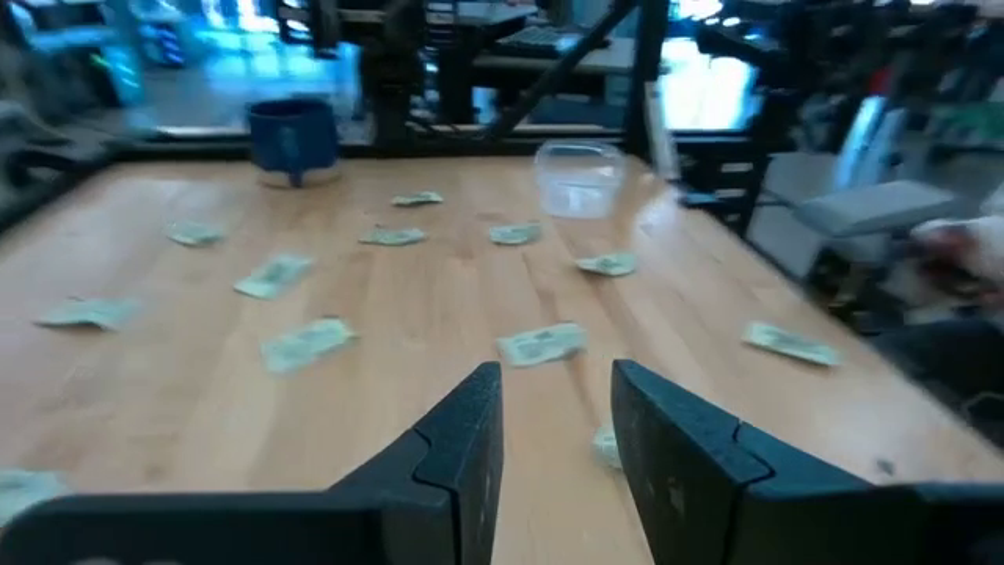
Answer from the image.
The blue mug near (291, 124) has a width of 9.4 cm.
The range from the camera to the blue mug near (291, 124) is 56.1 cm.
